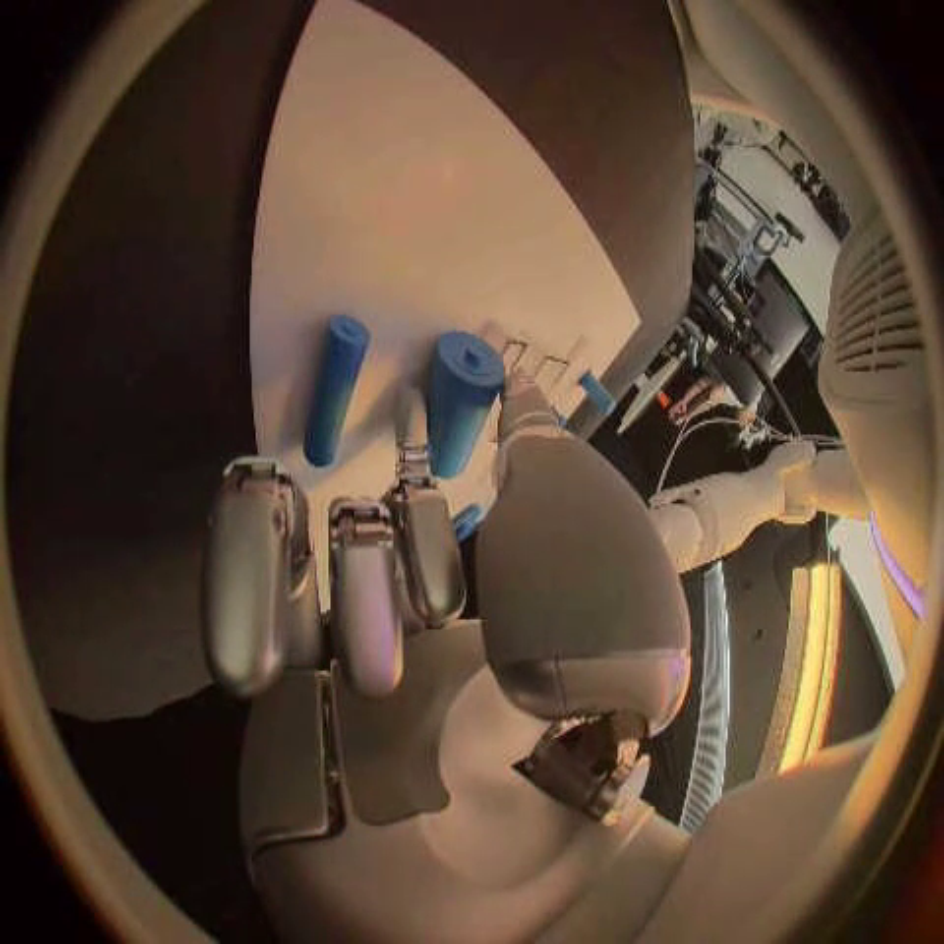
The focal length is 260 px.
(1) What does the thinner blue cylinder measure lengthwise?
Solution: ~5.0 cm
(2) What's the camera depth reading for the thinner blue cylinder?
Solution: ~8.0 cm
